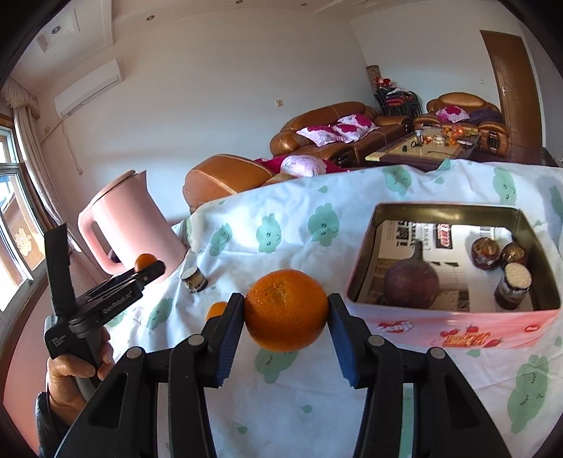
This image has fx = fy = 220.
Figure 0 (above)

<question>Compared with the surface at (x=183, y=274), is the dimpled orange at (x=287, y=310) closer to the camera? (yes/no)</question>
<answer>Yes</answer>
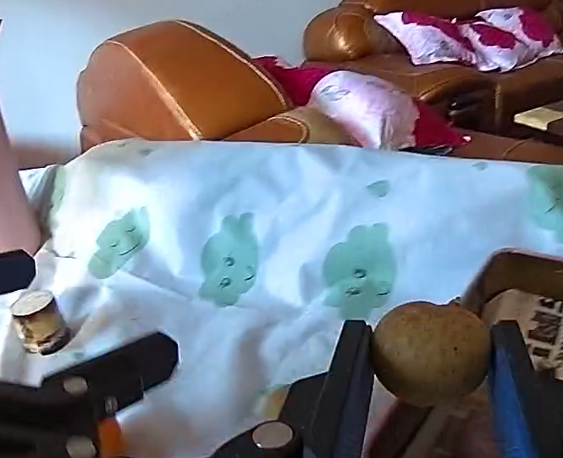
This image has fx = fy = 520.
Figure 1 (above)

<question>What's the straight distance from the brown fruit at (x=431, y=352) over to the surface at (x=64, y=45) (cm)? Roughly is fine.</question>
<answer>240 centimetres</answer>
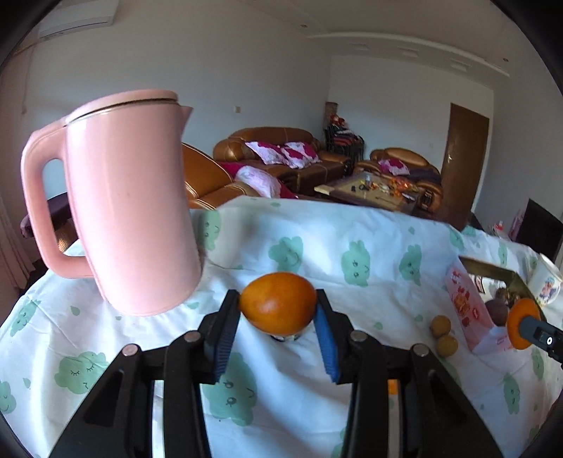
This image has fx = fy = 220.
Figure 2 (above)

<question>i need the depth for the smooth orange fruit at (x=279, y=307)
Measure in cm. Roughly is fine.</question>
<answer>It's about 10 centimetres away.</answer>
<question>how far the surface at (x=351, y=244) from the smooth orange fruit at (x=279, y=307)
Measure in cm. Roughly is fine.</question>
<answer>It comes to 21 centimetres.</answer>
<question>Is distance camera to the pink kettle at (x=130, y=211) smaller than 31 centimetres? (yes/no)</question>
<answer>Yes</answer>
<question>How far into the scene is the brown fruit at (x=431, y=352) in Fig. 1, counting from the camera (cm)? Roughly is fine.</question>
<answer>Depth: 11 centimetres.</answer>
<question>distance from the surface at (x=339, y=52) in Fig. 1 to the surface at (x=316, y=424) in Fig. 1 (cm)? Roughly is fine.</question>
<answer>That's roughly 251 centimetres.</answer>
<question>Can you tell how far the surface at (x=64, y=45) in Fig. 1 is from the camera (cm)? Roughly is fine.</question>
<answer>About 211 centimetres.</answer>
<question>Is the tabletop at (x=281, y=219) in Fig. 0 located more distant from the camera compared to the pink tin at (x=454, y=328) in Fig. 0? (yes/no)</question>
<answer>Yes</answer>
